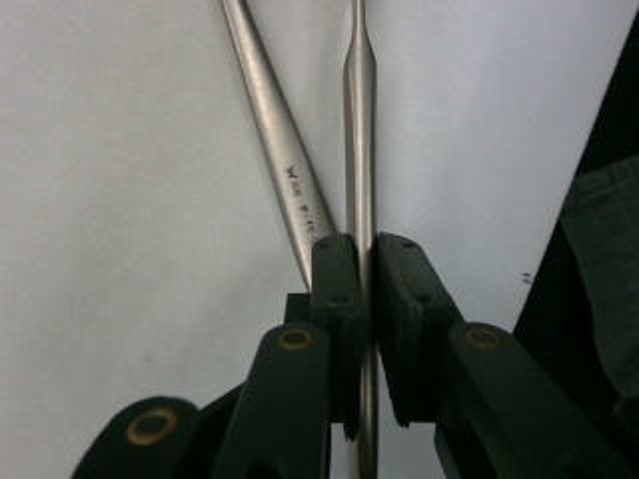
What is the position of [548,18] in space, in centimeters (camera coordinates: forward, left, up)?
(13.0, -7.0, 6.8)

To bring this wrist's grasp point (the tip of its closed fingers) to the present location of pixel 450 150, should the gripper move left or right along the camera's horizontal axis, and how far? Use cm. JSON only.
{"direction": "right", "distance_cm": 2.7}

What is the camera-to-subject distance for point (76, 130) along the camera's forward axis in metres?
0.126

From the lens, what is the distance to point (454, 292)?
122 mm

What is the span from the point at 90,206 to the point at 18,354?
0.045 meters

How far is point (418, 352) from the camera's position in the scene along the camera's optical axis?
6.7 cm

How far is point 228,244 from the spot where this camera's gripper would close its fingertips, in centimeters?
3.9

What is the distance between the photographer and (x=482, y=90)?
5.03 inches

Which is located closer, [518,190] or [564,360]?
[518,190]

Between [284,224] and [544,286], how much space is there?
11.4cm

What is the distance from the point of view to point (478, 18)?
0.130 m

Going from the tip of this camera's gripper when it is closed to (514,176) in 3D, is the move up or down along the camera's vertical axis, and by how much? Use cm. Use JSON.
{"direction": "up", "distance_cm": 2.6}

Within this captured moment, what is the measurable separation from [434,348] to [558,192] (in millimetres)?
84

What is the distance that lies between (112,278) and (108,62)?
0.063 m

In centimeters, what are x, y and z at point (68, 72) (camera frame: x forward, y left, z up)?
(12.7, 7.3, 4.9)

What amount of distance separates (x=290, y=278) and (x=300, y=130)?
43 millimetres

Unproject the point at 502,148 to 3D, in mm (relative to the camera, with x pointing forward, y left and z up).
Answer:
(126, -54, 27)

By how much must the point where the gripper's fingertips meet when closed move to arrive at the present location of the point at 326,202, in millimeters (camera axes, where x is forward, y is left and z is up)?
(11, 10, 18)

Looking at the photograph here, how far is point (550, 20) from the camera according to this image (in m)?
0.130

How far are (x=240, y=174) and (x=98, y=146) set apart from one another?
42 mm

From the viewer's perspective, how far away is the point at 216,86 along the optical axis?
0.418 feet

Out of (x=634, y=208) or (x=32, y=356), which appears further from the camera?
(x=634, y=208)

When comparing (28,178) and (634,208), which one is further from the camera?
(634,208)

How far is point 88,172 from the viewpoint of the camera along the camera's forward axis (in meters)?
0.124

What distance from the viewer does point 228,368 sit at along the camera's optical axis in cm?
11.9
